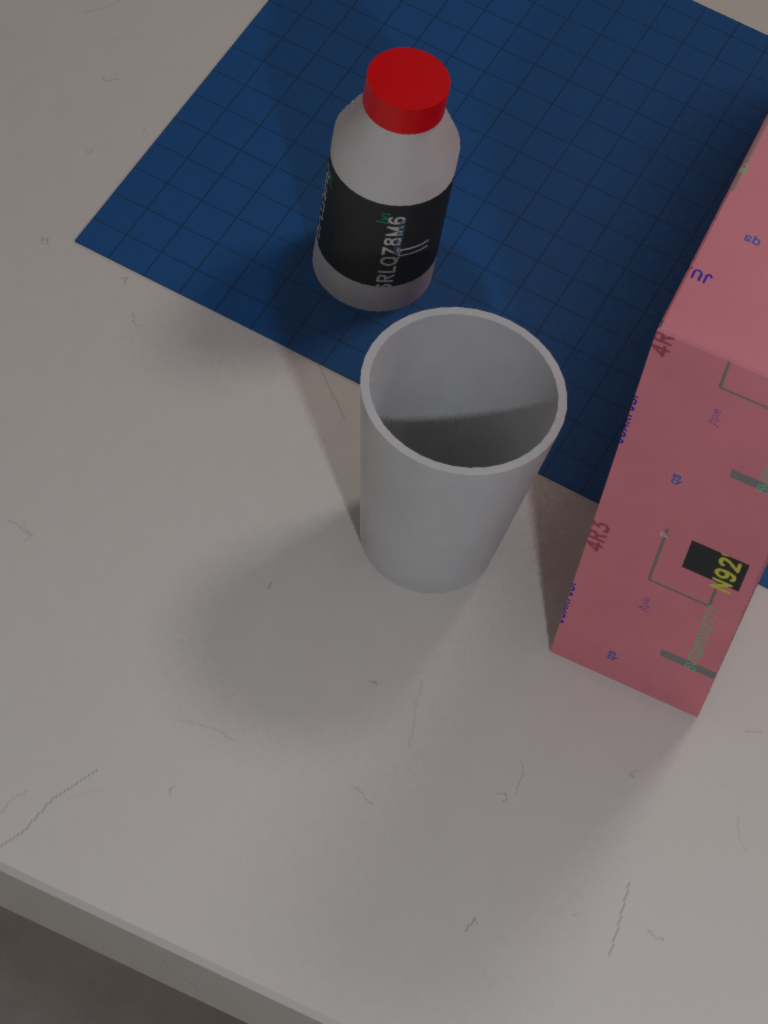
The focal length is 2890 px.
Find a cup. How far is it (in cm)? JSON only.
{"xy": [452, 417], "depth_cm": 102.9}
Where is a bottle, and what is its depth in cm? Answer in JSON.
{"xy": [388, 184], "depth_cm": 104.1}
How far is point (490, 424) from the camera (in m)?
1.024
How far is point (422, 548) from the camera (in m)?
1.003
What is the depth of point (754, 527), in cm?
92.3
